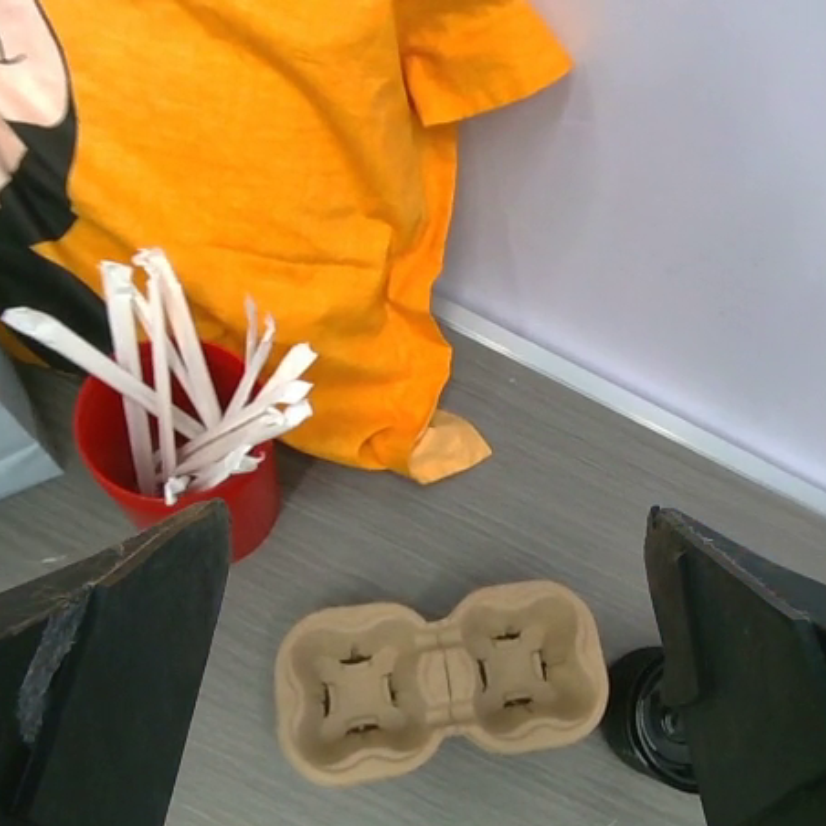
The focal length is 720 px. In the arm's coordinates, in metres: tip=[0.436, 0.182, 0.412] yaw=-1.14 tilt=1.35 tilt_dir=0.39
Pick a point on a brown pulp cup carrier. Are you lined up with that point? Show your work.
Brown pulp cup carrier: at (377, 684)
Spot straight below the gripper: (348, 711)
Gap right in the image ≈ 0.018 m
Gap up in the image ≈ 0.018 m
Image right, in the arm's axes = (cos(yaw), sin(yaw)) = (cos(-1.14), sin(-1.14)) = (0.418, -0.909)
Image up, in the arm's axes = (-sin(yaw), cos(yaw)) = (0.909, 0.418)
Move = gap right × image right + gap up × image up = 0.018 × (0.418, -0.909) + 0.018 × (0.909, 0.418) = (0.024, -0.009) m
Goal = tip + move = (0.436, 0.182) + (0.024, -0.009) = (0.460, 0.173) m
Distance to move = √(0.024² + (-0.009)²) = 0.026 m
Lined up (within 0.02 m)? 0.026 ≥ 0.02, so no
